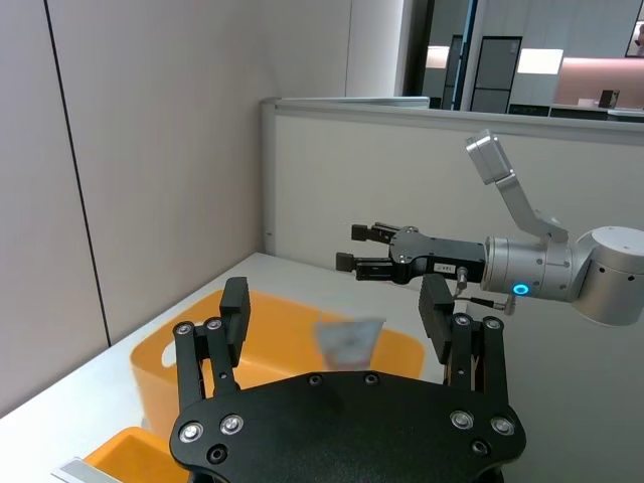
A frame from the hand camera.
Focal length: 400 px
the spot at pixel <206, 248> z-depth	83.2 centimeters
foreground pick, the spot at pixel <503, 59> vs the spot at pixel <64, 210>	the spot at pixel <64, 210>
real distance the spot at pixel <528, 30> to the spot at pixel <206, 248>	343.0 centimeters
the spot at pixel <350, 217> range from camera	92.6 centimeters
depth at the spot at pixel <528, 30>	312.5 centimeters
